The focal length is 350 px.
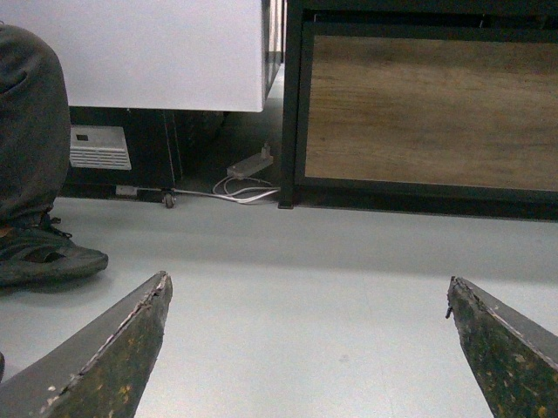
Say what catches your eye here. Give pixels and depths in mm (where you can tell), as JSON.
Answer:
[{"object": "dark shoe", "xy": [44, 257], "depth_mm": 806}, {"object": "grey floor", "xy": [305, 261]}]

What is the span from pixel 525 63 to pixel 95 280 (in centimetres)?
124.0

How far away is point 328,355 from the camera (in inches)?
27.29

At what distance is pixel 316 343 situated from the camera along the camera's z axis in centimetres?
71.8

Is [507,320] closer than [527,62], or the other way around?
[507,320]

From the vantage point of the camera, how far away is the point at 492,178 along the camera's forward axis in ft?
3.56

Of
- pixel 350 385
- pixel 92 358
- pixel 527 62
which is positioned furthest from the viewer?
pixel 527 62

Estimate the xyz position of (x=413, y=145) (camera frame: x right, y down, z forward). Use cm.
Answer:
(40.6, -20.3, 104.3)

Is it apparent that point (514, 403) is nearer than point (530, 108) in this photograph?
Yes

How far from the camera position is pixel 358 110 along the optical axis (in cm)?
99.4

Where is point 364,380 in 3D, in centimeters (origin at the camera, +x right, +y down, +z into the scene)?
(16.0, 31.4, 64.9)

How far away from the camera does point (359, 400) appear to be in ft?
2.03

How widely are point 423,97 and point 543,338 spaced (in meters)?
1.02

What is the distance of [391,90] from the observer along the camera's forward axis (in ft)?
3.15

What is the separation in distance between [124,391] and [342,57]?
0.98 meters

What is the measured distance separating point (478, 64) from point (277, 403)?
0.95 meters

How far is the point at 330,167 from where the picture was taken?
3.586ft

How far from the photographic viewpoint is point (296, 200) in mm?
1181
